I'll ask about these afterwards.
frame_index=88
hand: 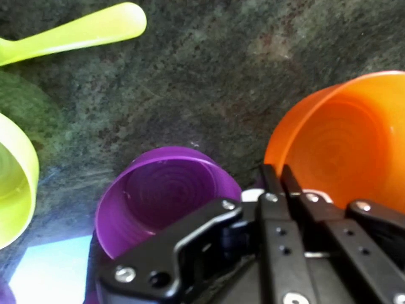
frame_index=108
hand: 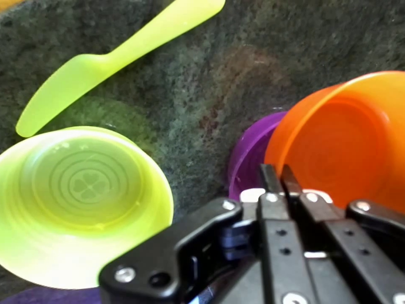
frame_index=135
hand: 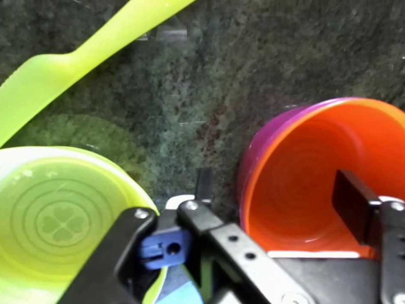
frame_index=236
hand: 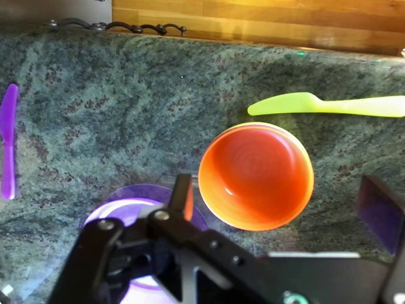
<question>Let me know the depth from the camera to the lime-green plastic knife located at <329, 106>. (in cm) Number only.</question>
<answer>33.8</answer>
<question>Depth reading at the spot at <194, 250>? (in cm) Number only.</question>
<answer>8.9</answer>
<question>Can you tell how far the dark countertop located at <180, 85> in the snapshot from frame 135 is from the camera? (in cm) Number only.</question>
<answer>19.0</answer>
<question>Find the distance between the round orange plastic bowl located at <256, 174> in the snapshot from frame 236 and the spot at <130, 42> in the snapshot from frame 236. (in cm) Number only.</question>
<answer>21.6</answer>
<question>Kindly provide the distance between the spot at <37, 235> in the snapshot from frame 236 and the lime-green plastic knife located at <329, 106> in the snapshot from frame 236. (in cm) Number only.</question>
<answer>46.1</answer>
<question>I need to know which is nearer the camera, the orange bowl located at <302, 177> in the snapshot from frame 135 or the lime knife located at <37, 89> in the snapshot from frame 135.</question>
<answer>lime knife</answer>
